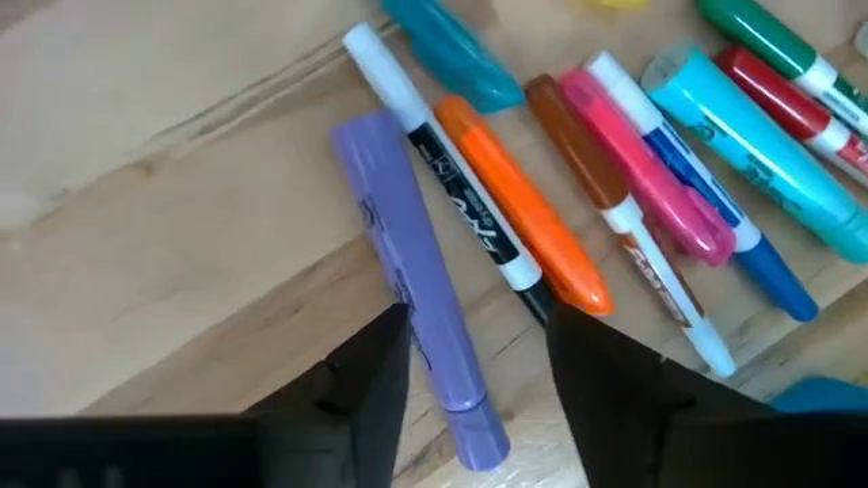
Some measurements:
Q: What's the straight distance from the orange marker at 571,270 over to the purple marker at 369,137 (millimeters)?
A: 73 millimeters.
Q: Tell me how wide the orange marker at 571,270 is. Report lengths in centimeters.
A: 1.2 centimeters.
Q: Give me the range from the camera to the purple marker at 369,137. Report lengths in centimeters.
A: 11.2 centimeters.
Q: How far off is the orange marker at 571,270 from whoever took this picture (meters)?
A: 0.138 meters.
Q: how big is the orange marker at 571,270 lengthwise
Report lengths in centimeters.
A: 8.4 centimeters.
